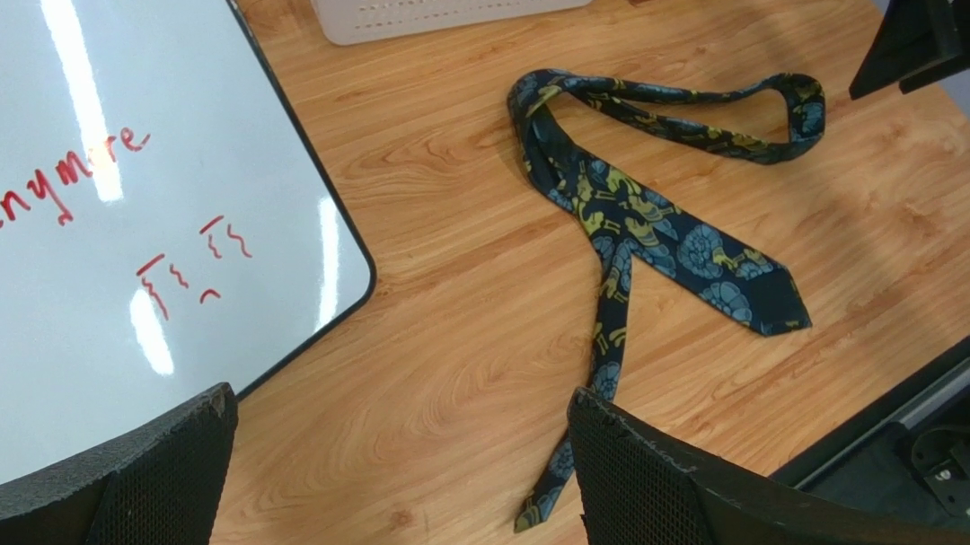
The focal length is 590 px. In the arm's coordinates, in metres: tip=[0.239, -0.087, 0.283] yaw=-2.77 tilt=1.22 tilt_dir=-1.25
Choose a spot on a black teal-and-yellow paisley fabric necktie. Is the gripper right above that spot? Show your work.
Black teal-and-yellow paisley fabric necktie: pixel (640, 227)
Going straight down, the gripper lands at: (338, 483)
Error right in the picture ≈ 0.254 m
Error up in the picture ≈ 0.225 m
Picture right, in the arm's axes = (cos(yaw), sin(yaw)) = (cos(-2.77), sin(-2.77)) = (-0.932, -0.363)
Picture up, in the arm's axes = (-sin(yaw), cos(yaw)) = (0.363, -0.932)
Move = error right * picture right + error up * picture up = 0.254 * (-0.932, -0.363) + 0.225 * (0.363, -0.932) = (-0.155, -0.302) m
Goal = tip + move = (0.239, -0.087) + (-0.155, -0.302) = (0.084, -0.389) m
Distance to move = sqrt((-0.155)^2 + (-0.302)^2) = 0.339 m
Lined up (within 0.02 m)? 0.339 >= 0.02, so no
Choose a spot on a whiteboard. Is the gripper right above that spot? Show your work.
Whiteboard: pixel (49, 303)
Going straight down, the gripper lands at: (338, 483)
Error right in the picture ≈ -0.168 m
Error up in the picture ≈ 0.083 m
Picture right, in the arm's axes = (cos(yaw), sin(yaw)) = (cos(-2.77), sin(-2.77)) = (-0.932, -0.363)
Picture up, in the arm's axes = (-sin(yaw), cos(yaw)) = (0.363, -0.932)
Move = error right * picture right + error up * picture up = -0.168 * (-0.932, -0.363) + 0.083 * (0.363, -0.932) = (0.187, -0.016) m
Goal = tip + move = (0.239, -0.087) + (0.187, -0.016) = (0.426, -0.103) m
Distance to move = sqrt(0.187^2 + (-0.016)^2) = 0.188 m
Lined up (within 0.02 m)? 0.188 >= 0.02, so no
